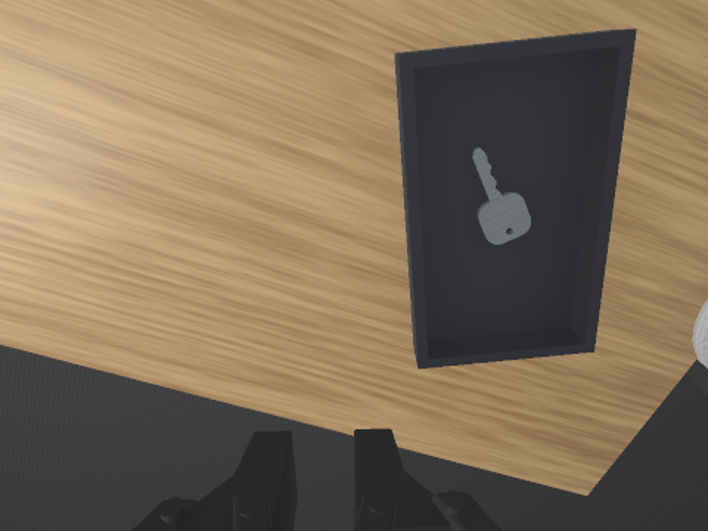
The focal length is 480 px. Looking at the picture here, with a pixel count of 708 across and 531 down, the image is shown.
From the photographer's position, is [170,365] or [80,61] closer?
[80,61]

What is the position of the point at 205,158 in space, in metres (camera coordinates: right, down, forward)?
(-0.077, -0.056, 0.250)

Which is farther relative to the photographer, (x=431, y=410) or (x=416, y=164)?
(x=431, y=410)

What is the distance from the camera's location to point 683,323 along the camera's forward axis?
29.6cm

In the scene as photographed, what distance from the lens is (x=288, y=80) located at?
0.23 m

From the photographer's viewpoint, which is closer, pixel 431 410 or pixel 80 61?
pixel 80 61

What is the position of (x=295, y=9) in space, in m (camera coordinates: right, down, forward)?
(-0.027, -0.118, 0.221)

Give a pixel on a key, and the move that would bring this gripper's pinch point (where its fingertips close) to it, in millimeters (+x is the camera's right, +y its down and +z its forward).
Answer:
(499, 207), offset (86, -82, 134)

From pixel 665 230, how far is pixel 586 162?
2.70 inches

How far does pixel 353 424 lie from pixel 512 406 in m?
0.11

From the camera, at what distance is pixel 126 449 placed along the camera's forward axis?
1207 millimetres

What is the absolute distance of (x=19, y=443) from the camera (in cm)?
119.5

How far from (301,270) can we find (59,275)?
13.9 cm

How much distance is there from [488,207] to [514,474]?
21.4 cm

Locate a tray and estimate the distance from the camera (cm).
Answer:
[530,154], 24.7 cm

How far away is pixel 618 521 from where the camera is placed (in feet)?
4.41

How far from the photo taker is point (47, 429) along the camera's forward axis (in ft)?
3.87

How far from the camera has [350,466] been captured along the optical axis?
1.24 meters

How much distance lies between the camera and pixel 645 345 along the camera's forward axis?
0.993 ft
